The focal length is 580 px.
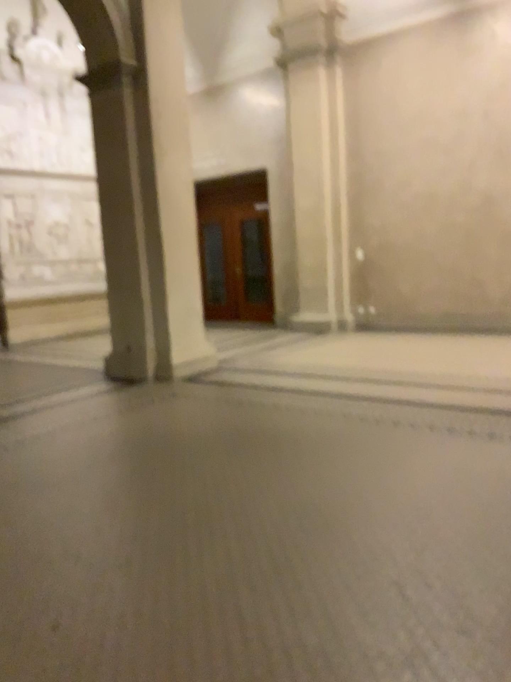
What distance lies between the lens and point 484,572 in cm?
207

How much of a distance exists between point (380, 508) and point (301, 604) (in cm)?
81

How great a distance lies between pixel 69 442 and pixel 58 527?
135cm

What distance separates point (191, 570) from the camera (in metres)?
2.18

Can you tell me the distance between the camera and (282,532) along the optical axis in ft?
8.00

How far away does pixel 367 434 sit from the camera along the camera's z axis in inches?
145

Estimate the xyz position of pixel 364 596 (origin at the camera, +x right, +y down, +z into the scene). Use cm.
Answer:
(37, 89, 195)

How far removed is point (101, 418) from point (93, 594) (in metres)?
2.49

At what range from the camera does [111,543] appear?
2.44 m

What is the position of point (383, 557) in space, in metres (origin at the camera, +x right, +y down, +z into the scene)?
(0.49, 0.85, 2.20)

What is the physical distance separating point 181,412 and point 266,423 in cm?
77

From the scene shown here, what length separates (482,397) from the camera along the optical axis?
169 inches

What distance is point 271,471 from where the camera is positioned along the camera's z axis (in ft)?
10.3

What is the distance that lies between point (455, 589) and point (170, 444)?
2.13 meters

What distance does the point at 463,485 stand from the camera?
2.81 meters

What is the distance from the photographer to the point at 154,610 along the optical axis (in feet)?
6.38

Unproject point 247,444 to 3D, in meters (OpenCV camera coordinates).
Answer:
(-0.04, 0.70, 3.62)
